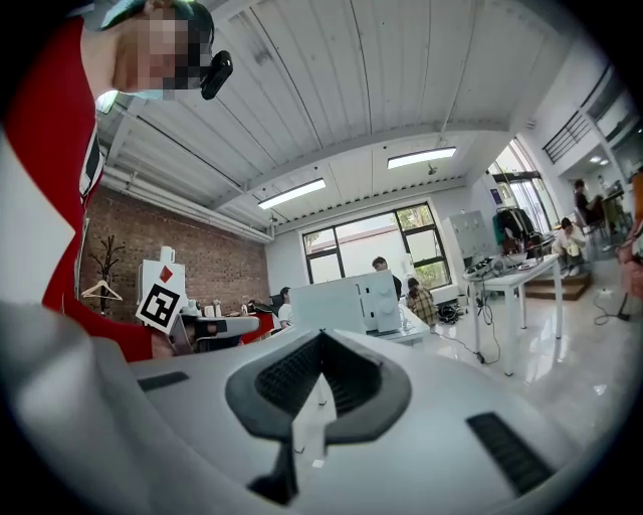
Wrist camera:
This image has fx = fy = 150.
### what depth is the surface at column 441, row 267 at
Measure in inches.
Roughly 124.2 in.

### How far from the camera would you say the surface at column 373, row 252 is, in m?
Roughly 3.632 m.

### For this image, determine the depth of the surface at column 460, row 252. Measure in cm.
Roughly 245.6 cm.

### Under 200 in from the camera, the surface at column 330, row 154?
Yes.

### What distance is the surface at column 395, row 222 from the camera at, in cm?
Roughly 357.4 cm.

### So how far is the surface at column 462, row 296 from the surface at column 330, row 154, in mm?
Roughly 3560 mm.

